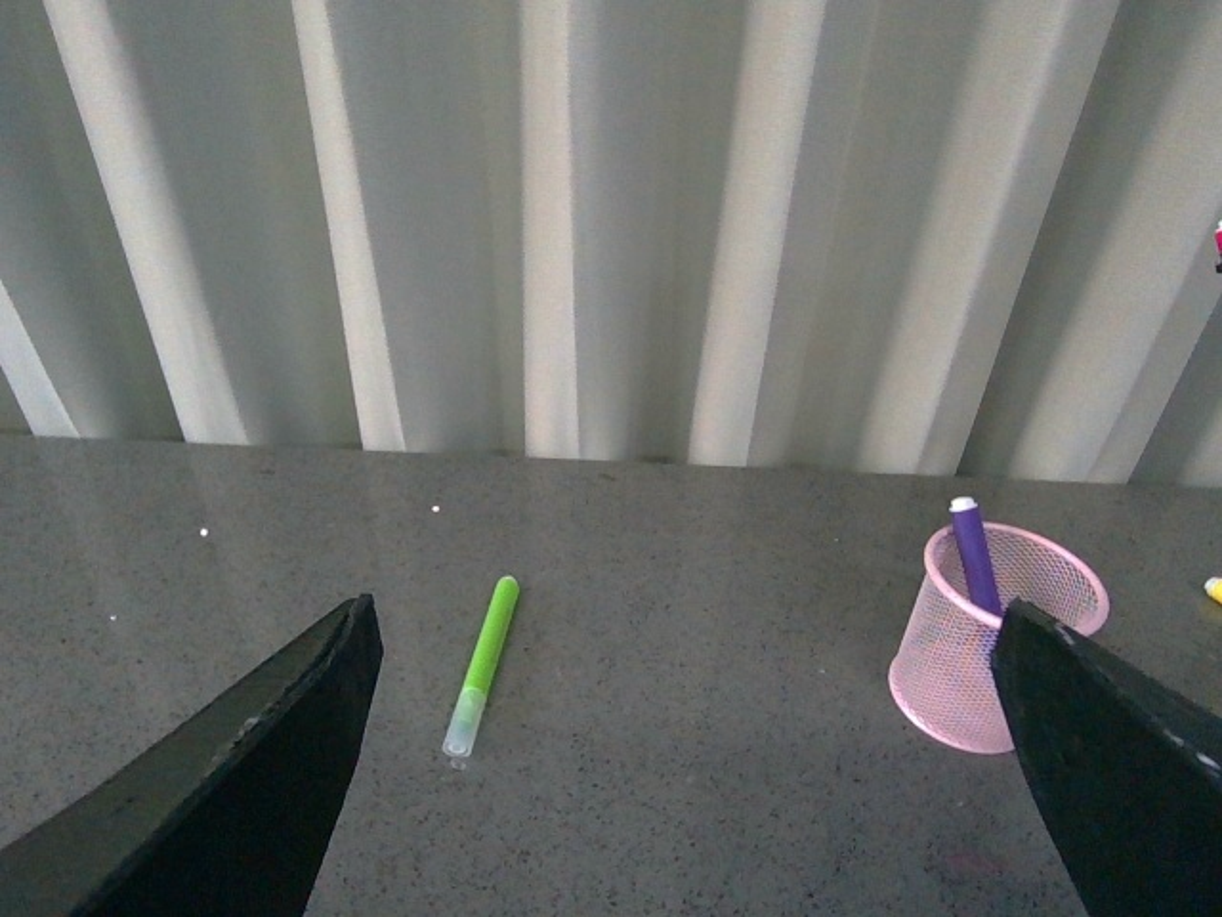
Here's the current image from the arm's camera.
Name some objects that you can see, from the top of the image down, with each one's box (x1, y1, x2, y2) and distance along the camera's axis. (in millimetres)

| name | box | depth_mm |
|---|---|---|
| purple marker | [951, 497, 1002, 617] | 415 |
| pink mesh cup | [888, 523, 1109, 753] | 411 |
| green marker | [443, 575, 519, 770] | 408 |

